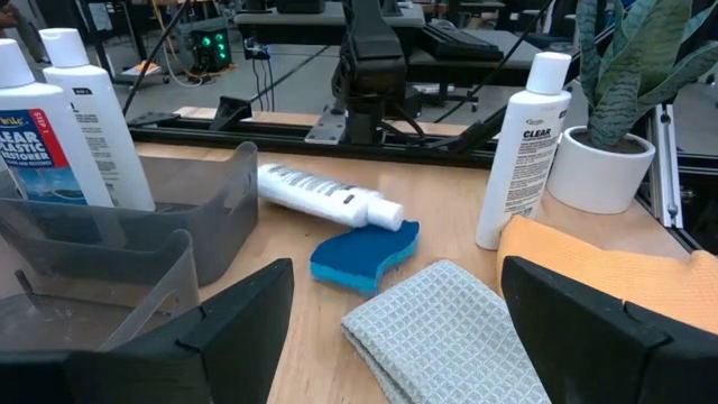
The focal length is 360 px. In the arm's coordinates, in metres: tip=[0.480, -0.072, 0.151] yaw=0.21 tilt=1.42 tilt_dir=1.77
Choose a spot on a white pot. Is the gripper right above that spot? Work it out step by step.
White pot: pixel (595, 168)
Where the gripper would land: below the image
Error right in the image ≈ 0.251 m
Error up in the image ≈ 0.282 m
Image right, in the arm's axes = (cos(yaw), sin(yaw)) = (cos(0.21), sin(0.21)) = (0.978, 0.208)
Image up, in the arm's axes = (-sin(yaw), cos(yaw)) = (-0.208, 0.978)
Move = error right · image right + error up · image up = 0.251 · (0.978, 0.208) + 0.282 · (-0.208, 0.978) = (0.187, 0.328) m
New position = tip + move = (0.480, -0.072) + (0.187, 0.328) = (0.667, 0.256) m
Length of the move = √(0.187² + 0.328²) = 0.378 m
Lined up (within 0.02 m)? 0.378 ≥ 0.02, so no
